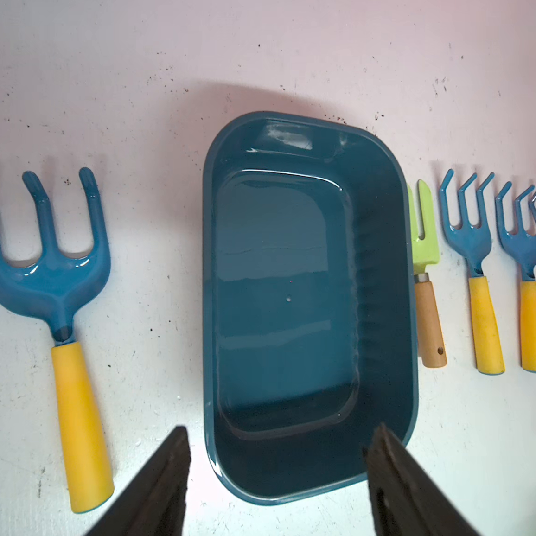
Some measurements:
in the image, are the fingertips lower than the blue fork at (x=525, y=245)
yes
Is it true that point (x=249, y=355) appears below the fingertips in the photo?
no
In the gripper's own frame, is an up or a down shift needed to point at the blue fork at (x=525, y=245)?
down
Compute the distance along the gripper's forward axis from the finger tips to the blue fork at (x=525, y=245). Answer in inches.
11.7 in
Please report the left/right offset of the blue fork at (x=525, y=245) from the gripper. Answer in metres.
0.310 m right
